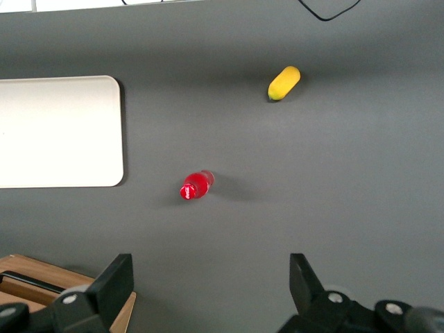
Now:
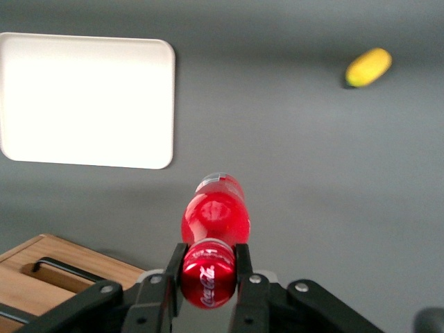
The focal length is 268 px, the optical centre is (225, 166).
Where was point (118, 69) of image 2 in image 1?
[74, 103]
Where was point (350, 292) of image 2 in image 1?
hidden
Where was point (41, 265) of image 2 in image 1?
[4, 279]
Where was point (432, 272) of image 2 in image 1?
[375, 265]
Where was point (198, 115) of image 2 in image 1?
[143, 136]
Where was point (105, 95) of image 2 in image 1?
[64, 125]
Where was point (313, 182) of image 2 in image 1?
[251, 188]
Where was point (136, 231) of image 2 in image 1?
[97, 245]
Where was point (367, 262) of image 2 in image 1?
[312, 260]
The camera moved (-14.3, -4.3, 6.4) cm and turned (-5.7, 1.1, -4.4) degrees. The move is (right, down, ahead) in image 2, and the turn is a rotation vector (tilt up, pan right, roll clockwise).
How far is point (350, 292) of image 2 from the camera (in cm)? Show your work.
Match in image 1: hidden, so can't triangulate
Depth ≈ 62.8 cm
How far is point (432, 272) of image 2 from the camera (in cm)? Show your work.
Match in image 1: (375, 265)
Lens distortion: small
Corrected for the turn = (375, 265) rotated by (5.7, -1.1, 4.4) degrees = (357, 245)
Disparity in x = 357 - 432 = -75 px
Pixels from centre = 357 - 225 = 132 px
Depth = (focal length × move right - pixels from centre × move ahead) / disparity = (268 × (-14.3) - 132 × 6.4) / (-75) = (-3832.4 - 844.8) / (-75) = -4677.2 / (-75) = 62.4 cm
